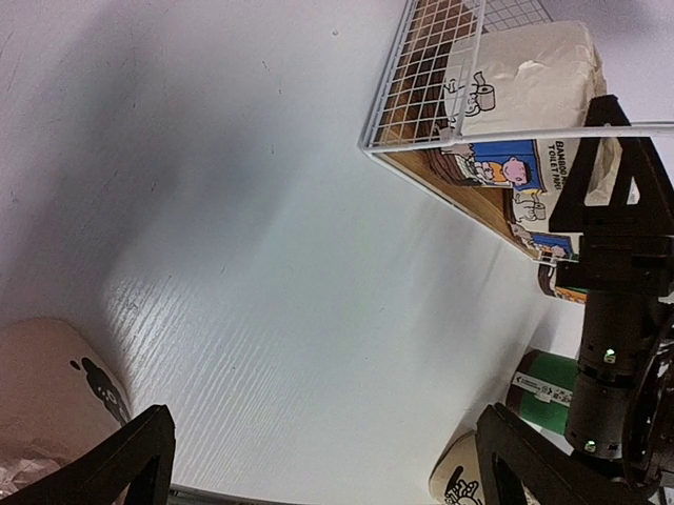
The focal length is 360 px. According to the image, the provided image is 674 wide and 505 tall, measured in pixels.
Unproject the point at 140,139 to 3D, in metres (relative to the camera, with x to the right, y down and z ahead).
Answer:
(-0.100, -0.057, 0.169)

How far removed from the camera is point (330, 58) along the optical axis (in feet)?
0.73

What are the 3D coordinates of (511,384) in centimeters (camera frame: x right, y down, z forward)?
(26.2, 19.7, 43.8)

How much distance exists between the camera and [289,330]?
235 mm

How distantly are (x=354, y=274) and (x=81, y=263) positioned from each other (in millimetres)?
179

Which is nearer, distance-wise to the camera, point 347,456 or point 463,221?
point 347,456

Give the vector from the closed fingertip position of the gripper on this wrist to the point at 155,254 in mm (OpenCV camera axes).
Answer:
(-94, -48, 90)

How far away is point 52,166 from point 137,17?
3.73 inches

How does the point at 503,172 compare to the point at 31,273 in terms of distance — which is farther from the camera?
the point at 503,172

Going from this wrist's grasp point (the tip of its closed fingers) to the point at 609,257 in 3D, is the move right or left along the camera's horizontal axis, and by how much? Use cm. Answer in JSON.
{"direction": "right", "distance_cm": 13.5}

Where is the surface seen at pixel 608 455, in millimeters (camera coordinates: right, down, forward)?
(164, 122, 139)

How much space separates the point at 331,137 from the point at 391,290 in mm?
128

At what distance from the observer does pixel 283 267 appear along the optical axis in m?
0.23

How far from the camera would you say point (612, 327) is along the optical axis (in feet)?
0.48

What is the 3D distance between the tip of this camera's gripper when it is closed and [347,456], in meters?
0.24

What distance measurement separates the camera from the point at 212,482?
218 millimetres

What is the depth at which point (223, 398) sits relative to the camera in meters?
0.22

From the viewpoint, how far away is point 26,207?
0.461 ft

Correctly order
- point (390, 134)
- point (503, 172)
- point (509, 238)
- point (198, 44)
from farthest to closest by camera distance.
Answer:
point (509, 238) → point (390, 134) → point (503, 172) → point (198, 44)

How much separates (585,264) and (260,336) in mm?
194

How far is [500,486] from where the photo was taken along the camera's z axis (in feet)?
0.25

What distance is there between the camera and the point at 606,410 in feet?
0.47

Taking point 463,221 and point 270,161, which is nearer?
point 270,161

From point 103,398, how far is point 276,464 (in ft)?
0.56

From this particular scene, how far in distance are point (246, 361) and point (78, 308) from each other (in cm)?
11.1

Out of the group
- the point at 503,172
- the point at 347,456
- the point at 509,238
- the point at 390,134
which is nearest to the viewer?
the point at 503,172

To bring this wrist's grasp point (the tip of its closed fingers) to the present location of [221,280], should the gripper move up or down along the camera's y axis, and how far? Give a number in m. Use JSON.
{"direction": "up", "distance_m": 0.032}
